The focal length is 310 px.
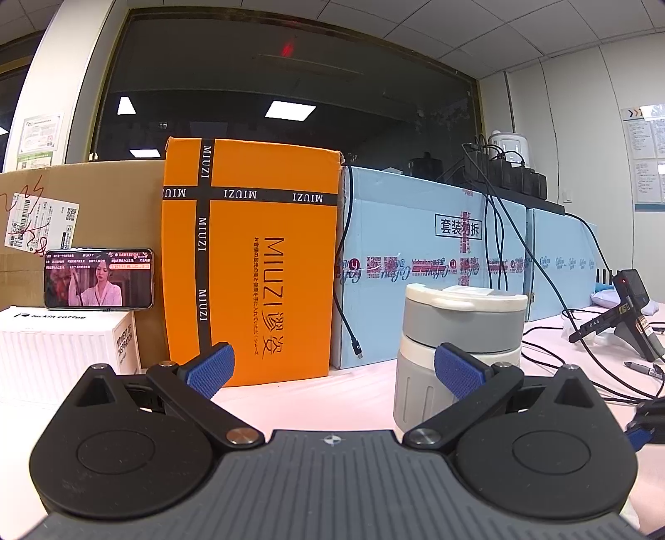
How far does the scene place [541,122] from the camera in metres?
2.04

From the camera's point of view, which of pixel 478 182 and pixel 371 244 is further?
pixel 478 182

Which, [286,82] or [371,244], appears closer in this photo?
[371,244]

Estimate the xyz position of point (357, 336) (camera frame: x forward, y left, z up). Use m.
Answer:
(0.426, -0.034, -0.089)

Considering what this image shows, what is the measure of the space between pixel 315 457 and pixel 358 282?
36.7 cm

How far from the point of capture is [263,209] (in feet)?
1.09

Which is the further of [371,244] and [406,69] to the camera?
[406,69]

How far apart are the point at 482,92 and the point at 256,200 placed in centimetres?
329.8

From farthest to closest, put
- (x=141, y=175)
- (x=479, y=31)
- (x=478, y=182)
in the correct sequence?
(x=479, y=31) → (x=478, y=182) → (x=141, y=175)

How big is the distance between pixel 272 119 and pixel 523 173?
9.864 ft

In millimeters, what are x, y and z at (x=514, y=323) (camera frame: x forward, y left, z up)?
(158, -105, -30)

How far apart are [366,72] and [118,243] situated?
2.89 m

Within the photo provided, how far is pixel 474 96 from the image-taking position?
2.63 meters

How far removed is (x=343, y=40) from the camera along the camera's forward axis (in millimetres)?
2037

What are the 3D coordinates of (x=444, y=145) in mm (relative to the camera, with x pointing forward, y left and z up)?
(2908, -1152, 1318)

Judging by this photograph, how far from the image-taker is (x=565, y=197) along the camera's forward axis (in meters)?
1.95

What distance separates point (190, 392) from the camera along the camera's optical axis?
0.08 meters

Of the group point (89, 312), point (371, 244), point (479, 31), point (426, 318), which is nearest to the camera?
point (426, 318)

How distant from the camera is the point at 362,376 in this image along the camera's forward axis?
0.40m

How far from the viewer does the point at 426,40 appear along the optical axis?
80.45 inches

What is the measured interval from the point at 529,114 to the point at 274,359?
297.9 centimetres

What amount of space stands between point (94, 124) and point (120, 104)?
0.42 metres

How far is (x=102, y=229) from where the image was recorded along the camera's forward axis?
314 mm
